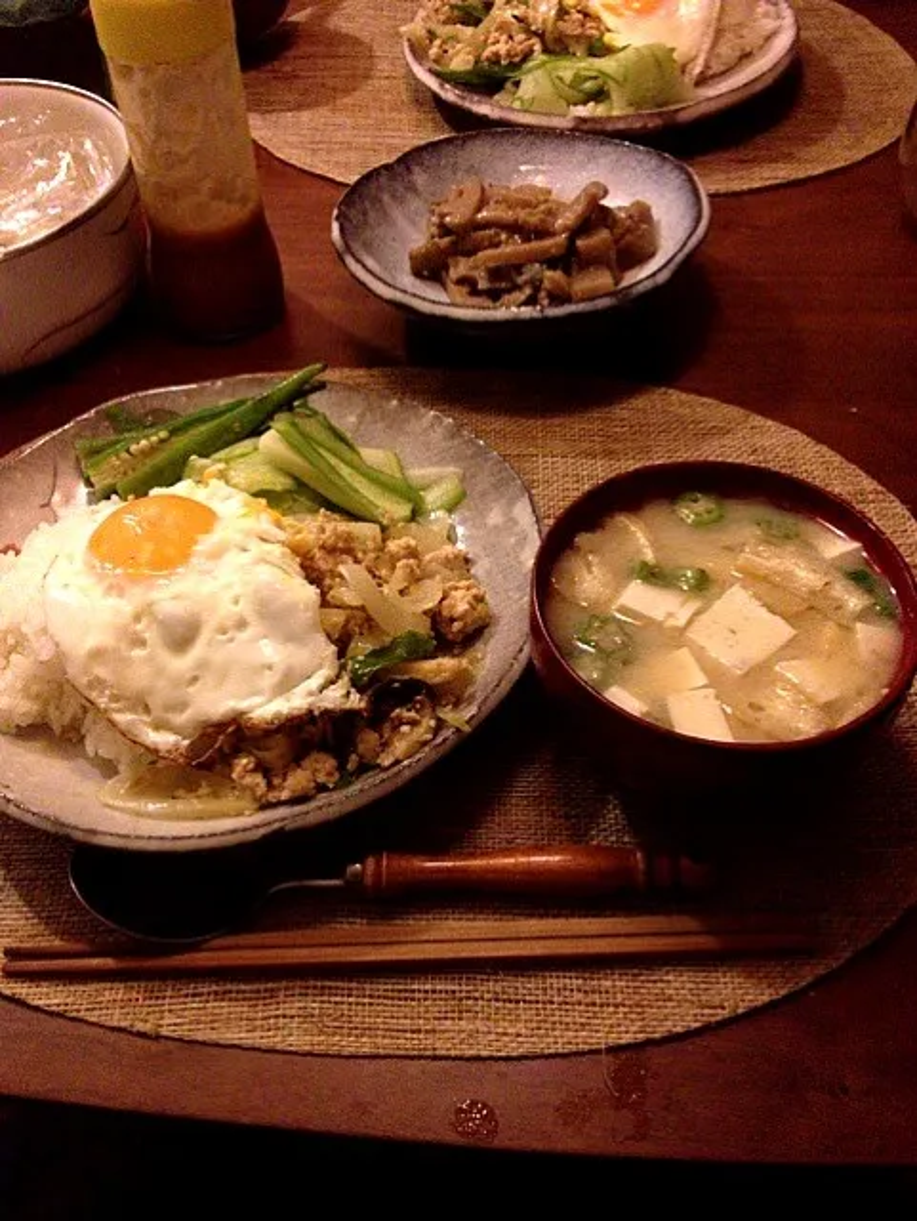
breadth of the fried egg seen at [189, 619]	9.6cm.
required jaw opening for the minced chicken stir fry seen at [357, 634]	7.3cm.
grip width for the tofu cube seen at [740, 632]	2.4cm.
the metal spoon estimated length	17.8cm.
